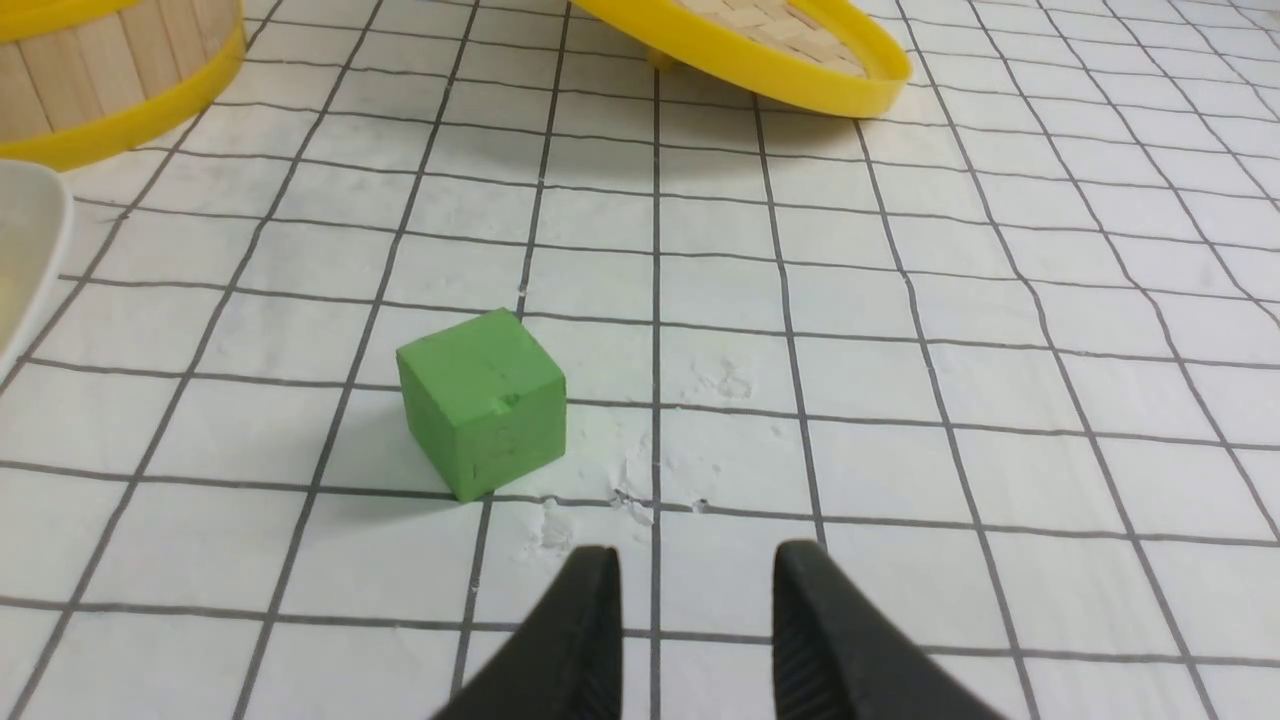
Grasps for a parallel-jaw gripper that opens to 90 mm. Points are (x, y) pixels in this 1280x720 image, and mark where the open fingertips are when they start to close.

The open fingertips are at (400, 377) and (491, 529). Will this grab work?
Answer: Yes

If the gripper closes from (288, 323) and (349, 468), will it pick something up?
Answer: No

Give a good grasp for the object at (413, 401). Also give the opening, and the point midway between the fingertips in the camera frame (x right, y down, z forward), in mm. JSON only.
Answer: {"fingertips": [[350, 391], [625, 467]], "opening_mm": 85, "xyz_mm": [-50, 15, 263]}

